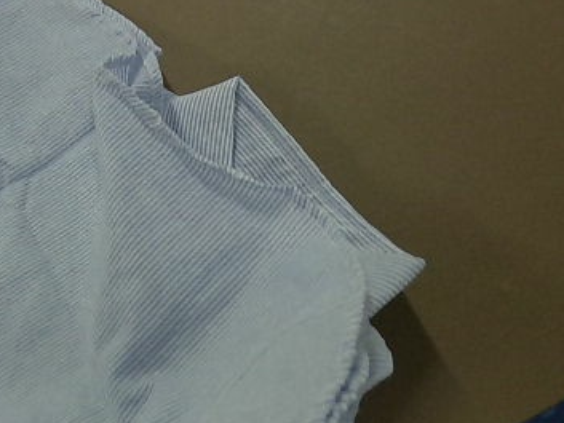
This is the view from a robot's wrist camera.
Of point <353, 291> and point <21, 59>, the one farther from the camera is point <21, 59>.
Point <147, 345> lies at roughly 329 millimetres from the camera.
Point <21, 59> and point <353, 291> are 252 millimetres apart.
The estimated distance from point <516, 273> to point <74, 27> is 274 millimetres.
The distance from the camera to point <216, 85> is 396 millimetres.
